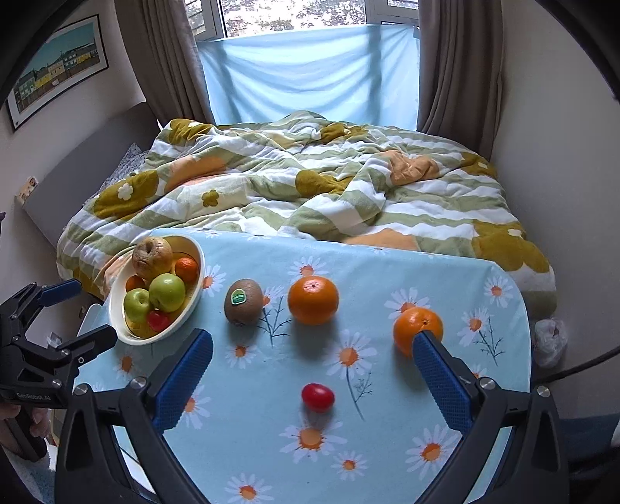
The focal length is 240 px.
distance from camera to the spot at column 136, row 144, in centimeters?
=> It's roughly 107.5 cm from the lens.
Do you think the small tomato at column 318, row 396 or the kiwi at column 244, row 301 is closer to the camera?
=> The closer one is the small tomato.
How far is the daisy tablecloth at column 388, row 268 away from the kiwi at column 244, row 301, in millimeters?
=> Straight line: 198 mm.
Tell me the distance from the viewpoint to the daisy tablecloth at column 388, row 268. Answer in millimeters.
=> It's about 323 mm away.
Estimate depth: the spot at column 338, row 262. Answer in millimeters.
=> Around 337 mm.
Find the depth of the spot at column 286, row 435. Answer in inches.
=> That's 8.1 in.
